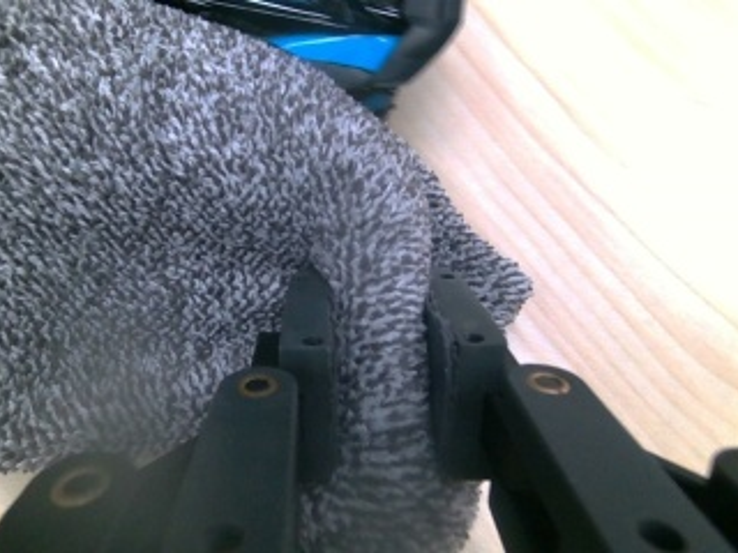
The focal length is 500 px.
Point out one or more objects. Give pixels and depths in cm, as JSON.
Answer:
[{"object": "grey terry cloth", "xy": [139, 231], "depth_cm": 8.0}]

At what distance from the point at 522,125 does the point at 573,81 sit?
24 millimetres

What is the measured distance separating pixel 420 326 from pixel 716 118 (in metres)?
0.137

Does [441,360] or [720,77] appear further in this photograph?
[720,77]

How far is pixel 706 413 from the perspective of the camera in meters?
0.136

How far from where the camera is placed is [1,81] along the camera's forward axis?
71 mm

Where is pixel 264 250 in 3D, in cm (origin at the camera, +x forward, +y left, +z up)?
(8.8, 1.9, 0.5)

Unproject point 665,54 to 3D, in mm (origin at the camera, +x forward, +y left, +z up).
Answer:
(166, -93, 70)

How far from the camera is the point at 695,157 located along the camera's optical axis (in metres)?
0.157

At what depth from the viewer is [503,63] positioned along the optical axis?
0.512 ft

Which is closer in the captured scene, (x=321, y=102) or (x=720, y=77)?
(x=321, y=102)

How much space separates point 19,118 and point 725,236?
0.572ft

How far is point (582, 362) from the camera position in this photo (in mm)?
135

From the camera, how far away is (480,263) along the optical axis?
10.4 centimetres

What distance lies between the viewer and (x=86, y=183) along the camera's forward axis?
75mm

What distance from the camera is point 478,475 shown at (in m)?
0.080

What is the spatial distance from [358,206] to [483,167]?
7.4 centimetres

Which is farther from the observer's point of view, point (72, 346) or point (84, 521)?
point (72, 346)
